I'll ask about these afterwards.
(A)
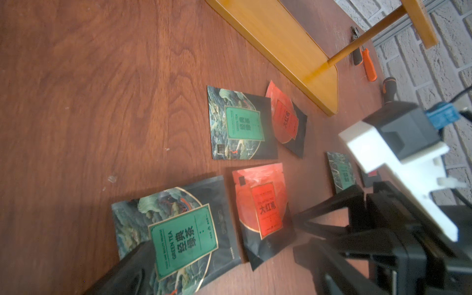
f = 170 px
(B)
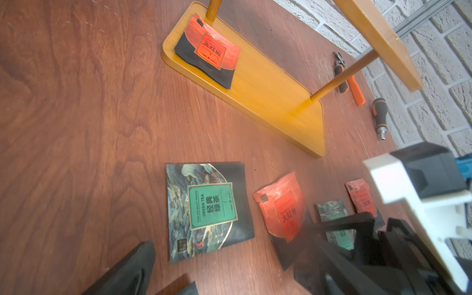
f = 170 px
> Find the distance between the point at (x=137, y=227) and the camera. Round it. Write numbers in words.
Five inches
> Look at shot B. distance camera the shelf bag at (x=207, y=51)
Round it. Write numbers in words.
Nine inches
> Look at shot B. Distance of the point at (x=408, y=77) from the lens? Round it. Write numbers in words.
Eight inches
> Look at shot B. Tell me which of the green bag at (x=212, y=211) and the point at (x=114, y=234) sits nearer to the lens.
The point at (x=114, y=234)
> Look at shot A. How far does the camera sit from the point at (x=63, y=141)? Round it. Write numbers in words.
Five inches
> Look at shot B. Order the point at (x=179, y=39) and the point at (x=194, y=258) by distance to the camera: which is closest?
The point at (x=194, y=258)
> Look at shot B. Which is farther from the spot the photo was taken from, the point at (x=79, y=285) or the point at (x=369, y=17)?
The point at (x=369, y=17)
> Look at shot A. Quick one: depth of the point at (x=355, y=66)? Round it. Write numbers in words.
Eighteen inches
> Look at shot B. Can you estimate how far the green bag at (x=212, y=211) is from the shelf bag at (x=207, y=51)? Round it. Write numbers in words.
Eight inches
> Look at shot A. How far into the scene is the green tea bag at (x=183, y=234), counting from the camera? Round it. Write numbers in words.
Five inches
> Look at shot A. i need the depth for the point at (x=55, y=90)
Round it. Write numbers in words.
Five inches
